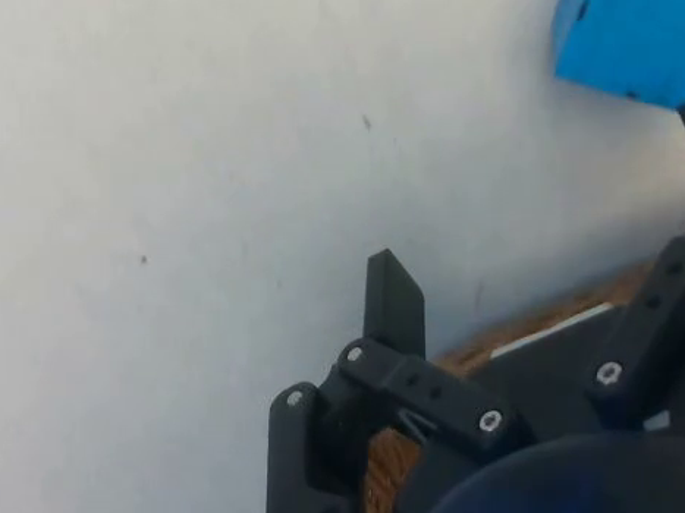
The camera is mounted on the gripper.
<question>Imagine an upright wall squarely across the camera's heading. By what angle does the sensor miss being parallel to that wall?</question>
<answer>around 57 deg</answer>
